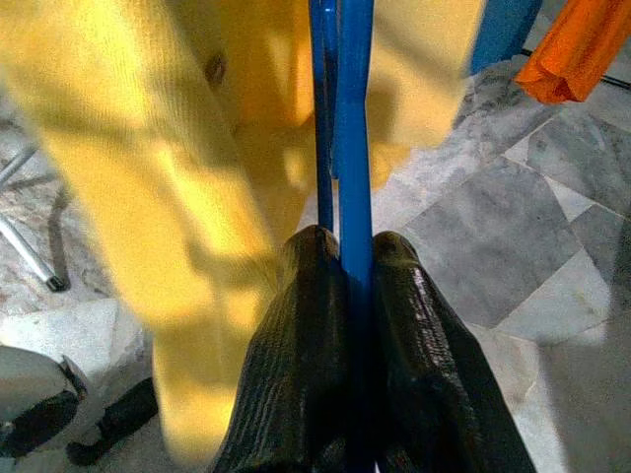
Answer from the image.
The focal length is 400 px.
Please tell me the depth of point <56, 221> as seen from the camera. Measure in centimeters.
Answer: In this image, the depth of point <56, 221> is roughly 94.6 cm.
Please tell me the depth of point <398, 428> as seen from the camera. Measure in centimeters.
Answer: In this image, the depth of point <398, 428> is roughly 6.2 cm.
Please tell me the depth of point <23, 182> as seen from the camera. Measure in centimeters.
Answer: In this image, the depth of point <23, 182> is roughly 100.7 cm.
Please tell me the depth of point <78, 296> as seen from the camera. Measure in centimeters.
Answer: In this image, the depth of point <78, 296> is roughly 84.8 cm.
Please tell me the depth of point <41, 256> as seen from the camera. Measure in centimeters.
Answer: In this image, the depth of point <41, 256> is roughly 89.8 cm.
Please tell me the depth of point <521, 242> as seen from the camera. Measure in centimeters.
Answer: In this image, the depth of point <521, 242> is roughly 88.0 cm.
